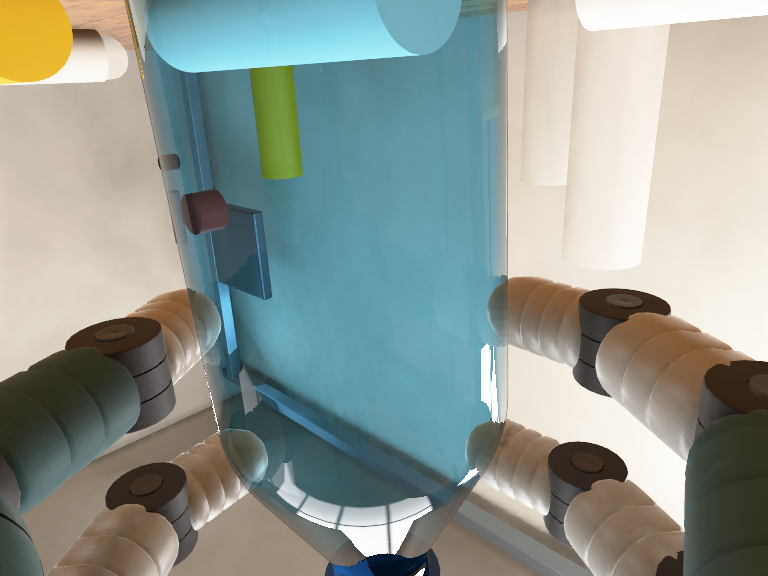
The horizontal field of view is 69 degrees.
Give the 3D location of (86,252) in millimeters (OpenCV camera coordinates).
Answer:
(-1146, -137, 2172)

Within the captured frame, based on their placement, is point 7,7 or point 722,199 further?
point 722,199

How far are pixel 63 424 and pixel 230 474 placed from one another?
0.168 ft

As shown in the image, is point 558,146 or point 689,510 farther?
point 558,146

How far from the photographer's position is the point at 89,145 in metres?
2.097

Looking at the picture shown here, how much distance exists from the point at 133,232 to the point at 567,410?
178.2cm

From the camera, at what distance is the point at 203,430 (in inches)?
100.08

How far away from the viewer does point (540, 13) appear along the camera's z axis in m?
0.806

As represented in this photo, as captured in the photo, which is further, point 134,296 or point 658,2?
point 134,296

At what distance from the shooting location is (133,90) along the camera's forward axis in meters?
2.164

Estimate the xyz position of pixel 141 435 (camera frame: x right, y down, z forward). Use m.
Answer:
(-1.078, 0.656, 2.505)

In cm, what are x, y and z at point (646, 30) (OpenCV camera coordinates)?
(29.8, -29.2, 64.0)

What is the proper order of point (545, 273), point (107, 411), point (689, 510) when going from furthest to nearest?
1. point (545, 273)
2. point (107, 411)
3. point (689, 510)

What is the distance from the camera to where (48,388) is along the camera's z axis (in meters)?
0.085

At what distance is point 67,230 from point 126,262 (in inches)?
10.00

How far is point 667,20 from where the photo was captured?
49.4 cm

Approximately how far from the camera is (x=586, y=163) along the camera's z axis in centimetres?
71.1

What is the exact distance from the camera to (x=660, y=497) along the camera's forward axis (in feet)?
4.526

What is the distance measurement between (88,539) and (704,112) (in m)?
1.246

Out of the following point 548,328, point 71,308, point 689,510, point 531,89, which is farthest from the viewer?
point 71,308

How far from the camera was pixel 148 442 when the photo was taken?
2474 millimetres

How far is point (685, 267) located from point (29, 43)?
1186mm
